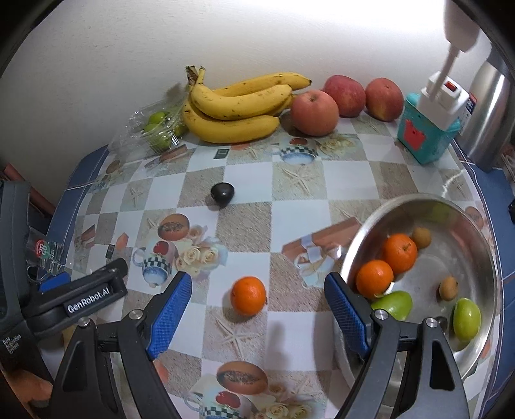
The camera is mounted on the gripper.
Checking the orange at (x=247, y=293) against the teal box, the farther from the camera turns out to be the teal box.
